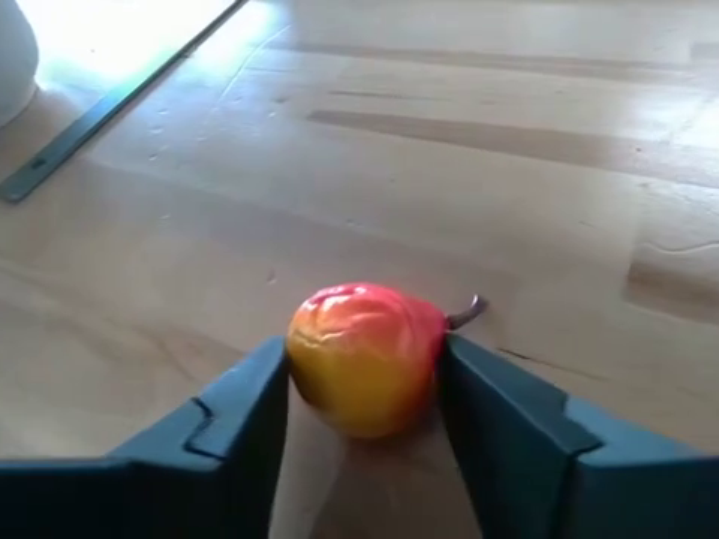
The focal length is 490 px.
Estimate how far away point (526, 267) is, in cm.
12.1
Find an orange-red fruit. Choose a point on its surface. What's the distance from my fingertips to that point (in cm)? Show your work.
Where the fingertips would meet: pixel (370, 351), depth ≈ 10.9 cm
Orange-red fruit: pixel (366, 331), depth ≈ 9.2 cm
Ahead = object depth - fingertip depth = 9.2 - 10.9 = -1.7 cm
Right of the fingertips ≈ -0.2 cm
Down from the fingertips ≈ -0.7 cm
Distance = √(ahead² + right² + down²) = √((-1.7)² + (-0.2)² + (-0.7)²) = 1.8 cm
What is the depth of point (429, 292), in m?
0.12
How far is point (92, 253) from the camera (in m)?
0.16
